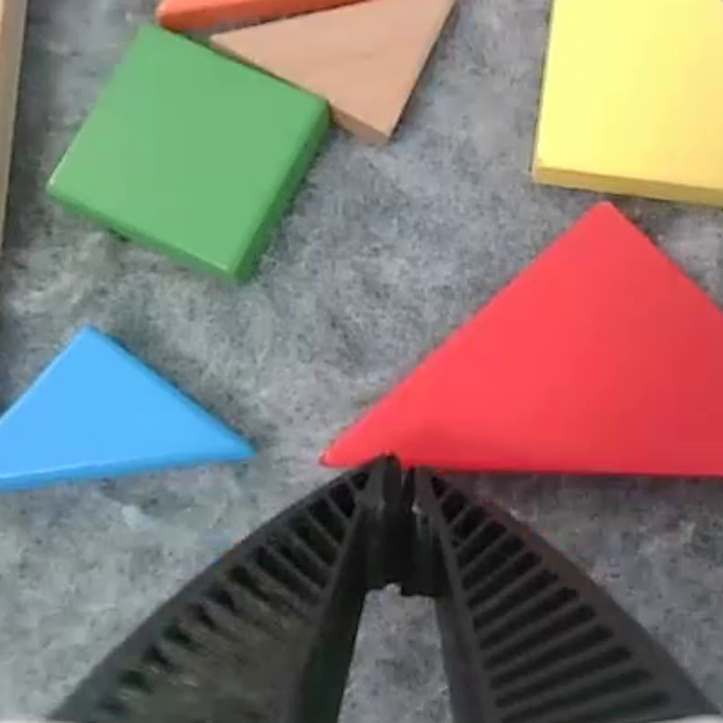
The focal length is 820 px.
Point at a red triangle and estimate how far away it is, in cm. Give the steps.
Location: (609, 364)
Edge pixels: (602, 474), (609, 203)
Apparent size = √((609 − 602)² + (474 − 203)²) = 271 px
True size ≈ 4.7 cm
Distance from the camera = focal length × true size ÷ apparent size = 820 × 4.7 ÷ 271 = 14.2 cm
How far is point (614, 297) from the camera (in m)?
0.14
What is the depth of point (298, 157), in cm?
14.2
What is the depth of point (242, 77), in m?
0.14
